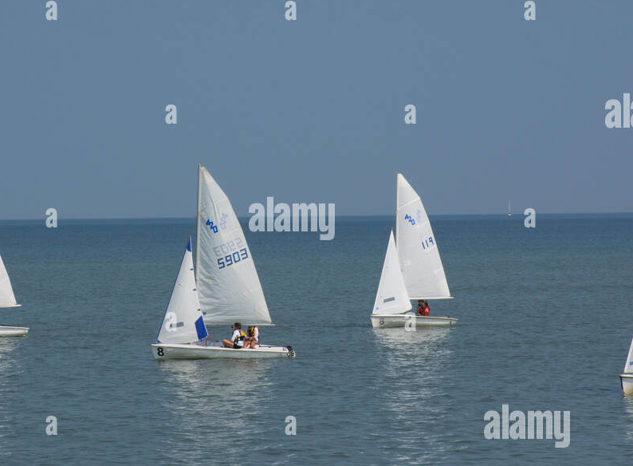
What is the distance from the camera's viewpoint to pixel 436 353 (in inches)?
2290

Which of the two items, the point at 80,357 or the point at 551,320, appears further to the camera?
the point at 551,320

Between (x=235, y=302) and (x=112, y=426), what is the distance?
48.7ft

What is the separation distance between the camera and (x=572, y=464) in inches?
1237

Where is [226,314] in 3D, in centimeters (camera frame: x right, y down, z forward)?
(-434, 392, 5212)

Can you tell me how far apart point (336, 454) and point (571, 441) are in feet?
24.7

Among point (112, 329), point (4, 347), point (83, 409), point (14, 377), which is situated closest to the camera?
point (83, 409)

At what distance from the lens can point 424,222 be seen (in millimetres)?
66445

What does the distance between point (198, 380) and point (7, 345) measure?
60.6 ft

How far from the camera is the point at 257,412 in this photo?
134 ft

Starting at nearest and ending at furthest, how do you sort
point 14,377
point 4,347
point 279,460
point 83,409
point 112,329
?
point 279,460 → point 83,409 → point 14,377 → point 4,347 → point 112,329

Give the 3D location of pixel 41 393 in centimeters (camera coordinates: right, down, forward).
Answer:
(-1153, 673, 4527)

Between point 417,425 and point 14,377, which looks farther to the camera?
point 14,377

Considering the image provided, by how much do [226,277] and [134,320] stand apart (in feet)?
91.4

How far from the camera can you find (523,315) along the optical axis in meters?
79.4

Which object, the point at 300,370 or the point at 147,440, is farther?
the point at 300,370

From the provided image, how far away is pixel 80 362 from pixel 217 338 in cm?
1286

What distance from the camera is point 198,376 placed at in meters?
48.5

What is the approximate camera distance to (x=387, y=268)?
63.2 meters

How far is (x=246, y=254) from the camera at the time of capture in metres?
52.1

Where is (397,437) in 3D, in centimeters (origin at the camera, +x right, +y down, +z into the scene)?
(268, 677, 3600)

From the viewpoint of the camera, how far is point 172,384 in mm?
46961

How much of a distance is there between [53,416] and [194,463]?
9.25 m
